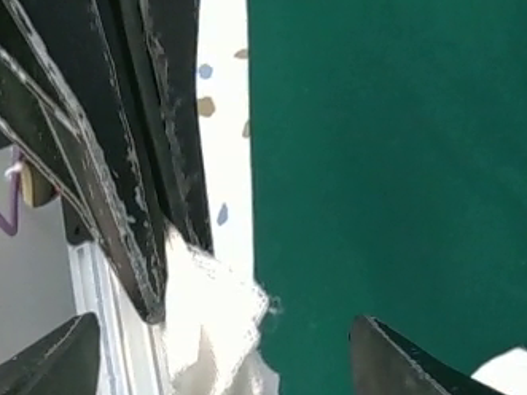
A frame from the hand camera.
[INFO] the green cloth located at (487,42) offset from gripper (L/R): right: 12.8cm
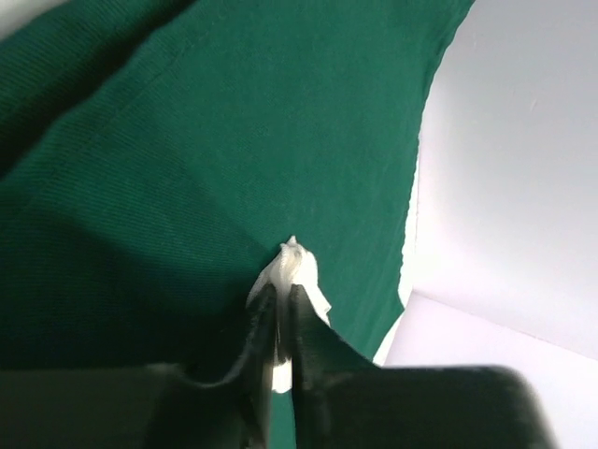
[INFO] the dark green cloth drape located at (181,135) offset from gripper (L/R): left: 2.0cm
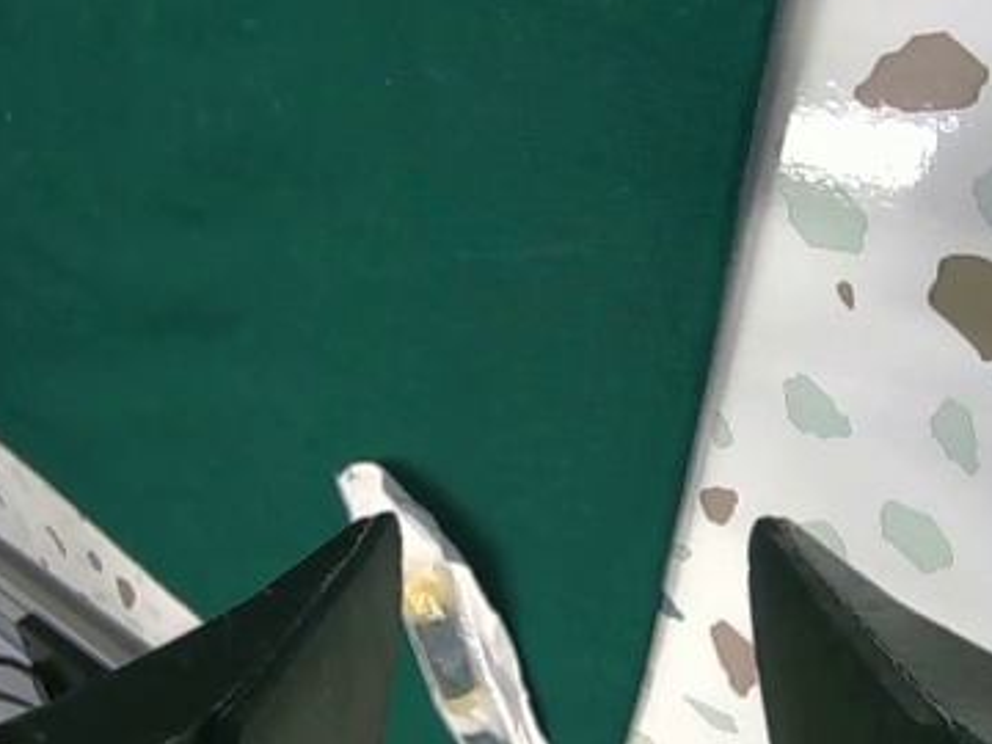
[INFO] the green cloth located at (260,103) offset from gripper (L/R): left: 7.9cm
